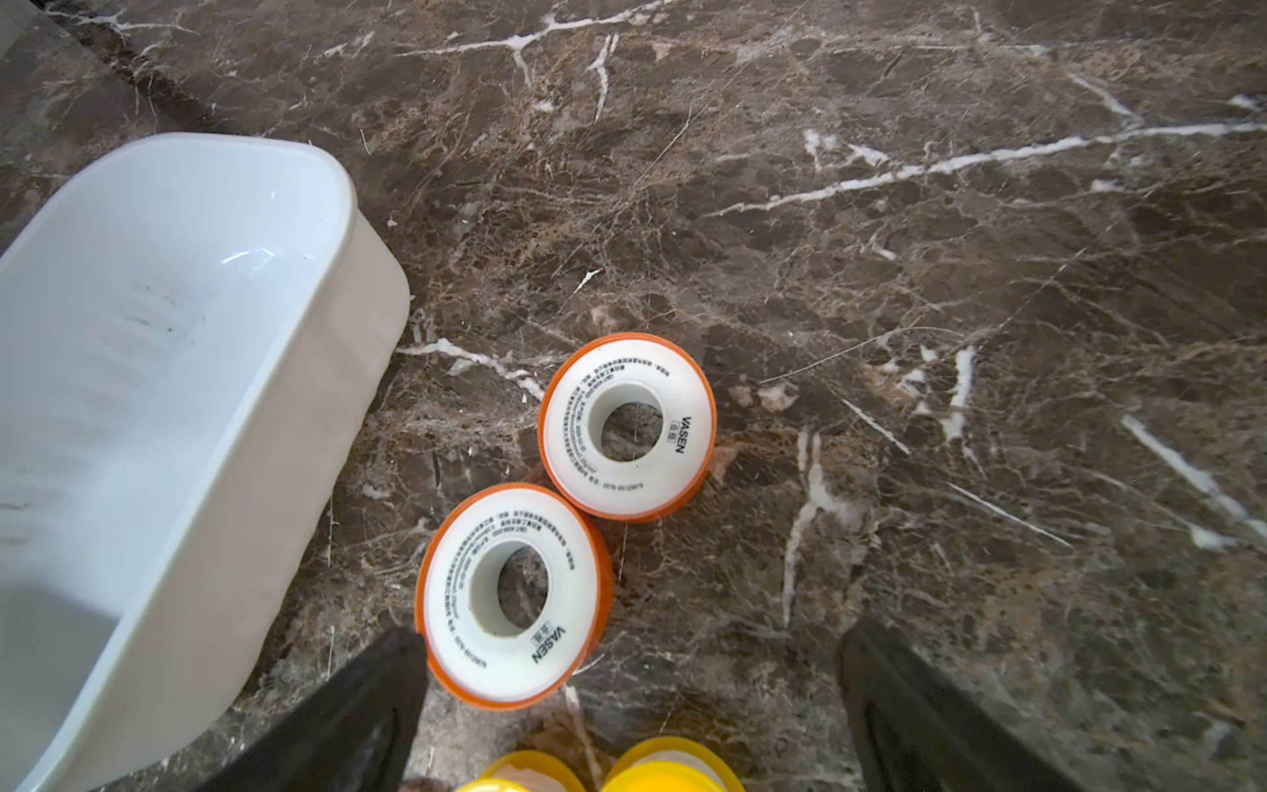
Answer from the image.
The true width of the white-faced spool at pixel (627, 369) is 7.2 centimetres.
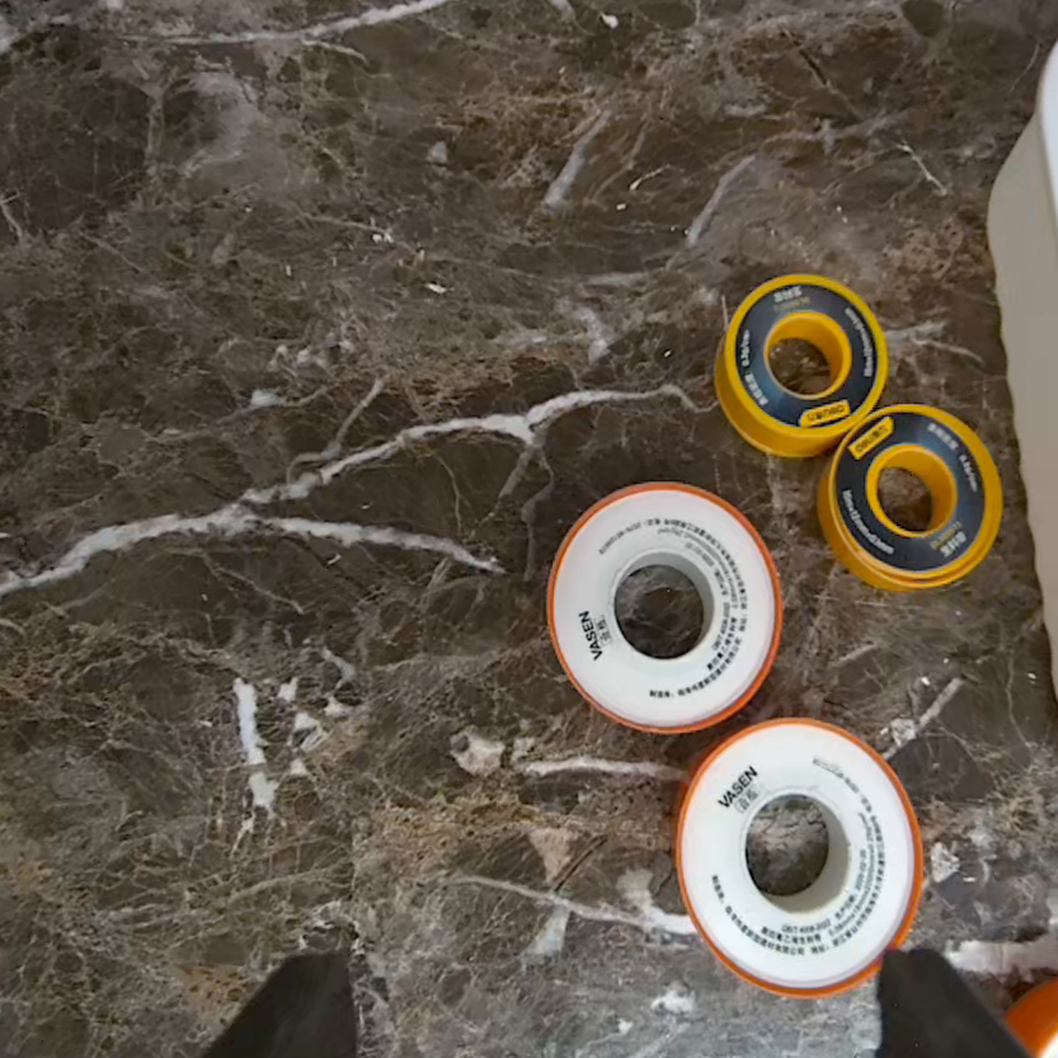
The true width of the yellow dark-centred spool at pixel (809, 310) is 5.9 centimetres.
